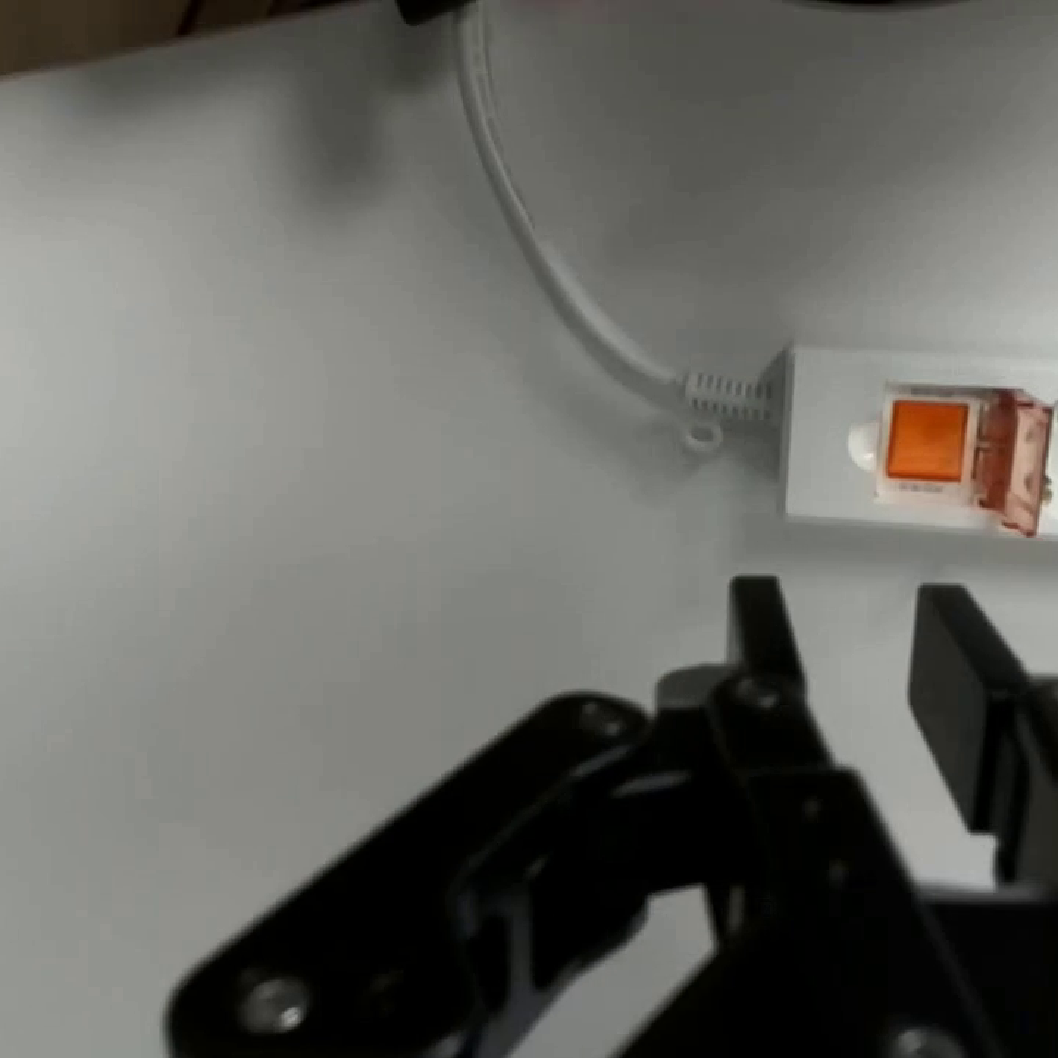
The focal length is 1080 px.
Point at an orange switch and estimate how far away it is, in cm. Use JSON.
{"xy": [929, 423], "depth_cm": 29.8}
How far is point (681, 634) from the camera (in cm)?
36.2
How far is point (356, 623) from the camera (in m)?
0.380
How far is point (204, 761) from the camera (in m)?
0.407
